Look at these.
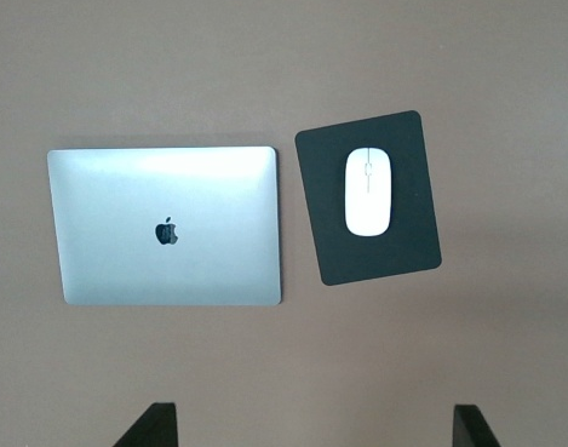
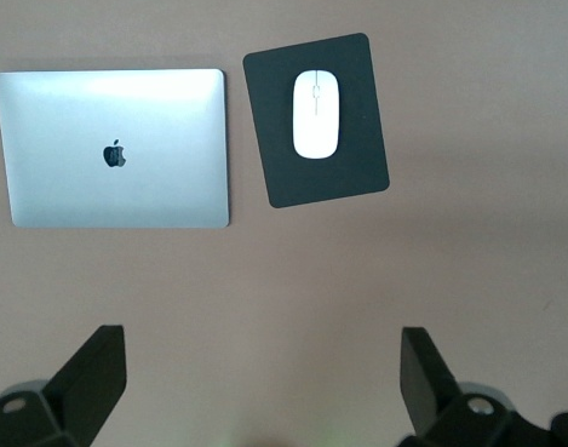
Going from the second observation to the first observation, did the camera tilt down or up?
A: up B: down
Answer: A
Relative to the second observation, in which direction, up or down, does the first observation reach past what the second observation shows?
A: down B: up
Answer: B
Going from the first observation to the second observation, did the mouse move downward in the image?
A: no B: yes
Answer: A
